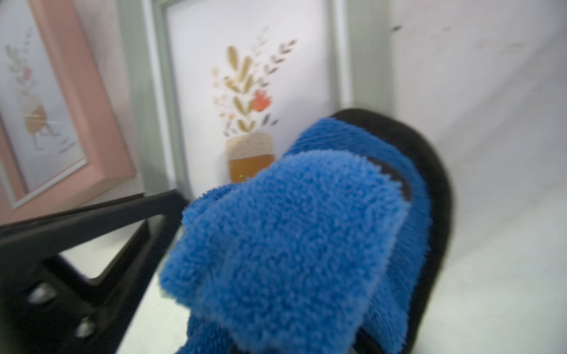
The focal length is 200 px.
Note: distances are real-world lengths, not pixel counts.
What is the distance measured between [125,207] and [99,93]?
0.329 ft

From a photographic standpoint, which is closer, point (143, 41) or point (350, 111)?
point (350, 111)

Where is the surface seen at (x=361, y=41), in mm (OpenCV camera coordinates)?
(40, -62, 98)

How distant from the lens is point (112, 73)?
14.5 cm

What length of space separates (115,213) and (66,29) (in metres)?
0.14

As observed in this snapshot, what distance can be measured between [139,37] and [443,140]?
18.9 cm

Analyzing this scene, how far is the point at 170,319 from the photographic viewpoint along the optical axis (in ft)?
0.53

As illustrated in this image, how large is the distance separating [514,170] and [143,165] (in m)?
0.21

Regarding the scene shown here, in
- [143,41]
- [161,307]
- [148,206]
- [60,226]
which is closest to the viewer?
[60,226]

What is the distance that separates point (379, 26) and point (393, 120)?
1.68 inches

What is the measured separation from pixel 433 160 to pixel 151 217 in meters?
0.15

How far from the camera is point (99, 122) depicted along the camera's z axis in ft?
0.47

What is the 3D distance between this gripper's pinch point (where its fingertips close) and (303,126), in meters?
0.08

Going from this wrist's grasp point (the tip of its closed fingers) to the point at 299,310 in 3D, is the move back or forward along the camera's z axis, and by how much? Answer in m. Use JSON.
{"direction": "back", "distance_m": 0.046}

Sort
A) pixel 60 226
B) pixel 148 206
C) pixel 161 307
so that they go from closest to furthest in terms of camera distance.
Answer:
pixel 60 226
pixel 148 206
pixel 161 307

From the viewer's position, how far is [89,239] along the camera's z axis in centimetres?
8.8

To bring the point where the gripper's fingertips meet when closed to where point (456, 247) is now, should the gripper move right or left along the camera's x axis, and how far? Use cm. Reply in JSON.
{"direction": "right", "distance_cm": 8.7}

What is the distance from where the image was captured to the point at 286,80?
0.356 ft

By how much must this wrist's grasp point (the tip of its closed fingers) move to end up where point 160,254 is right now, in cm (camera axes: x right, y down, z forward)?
(-6.8, -0.9, 1.6)

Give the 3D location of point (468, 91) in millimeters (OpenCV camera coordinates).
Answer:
(86, -35, 90)

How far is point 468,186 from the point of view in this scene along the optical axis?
9.5 centimetres

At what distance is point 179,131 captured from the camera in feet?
0.43

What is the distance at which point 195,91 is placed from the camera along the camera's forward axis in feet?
0.41

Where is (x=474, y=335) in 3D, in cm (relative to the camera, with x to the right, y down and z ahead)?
(10.0, 7.7, 10.2)

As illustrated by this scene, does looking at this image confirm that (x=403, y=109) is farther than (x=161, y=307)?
No

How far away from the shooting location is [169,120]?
13.0cm
